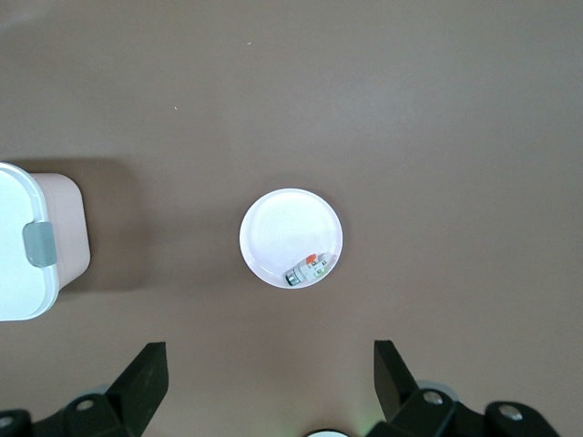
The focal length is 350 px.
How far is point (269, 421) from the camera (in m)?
0.719
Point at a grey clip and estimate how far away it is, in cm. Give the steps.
Position in the image: (38, 245)
Opposite edges: (35, 222), (44, 266)
Apparent size = √((44 - 35)² + (266 - 222)²) = 45 px
Real size ≈ 6.5 cm
Distance from the camera = focal length · real size / apparent size = 350 · 6.5 / 45 = 50.6 cm
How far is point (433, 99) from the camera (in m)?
0.593
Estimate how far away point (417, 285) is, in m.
0.655
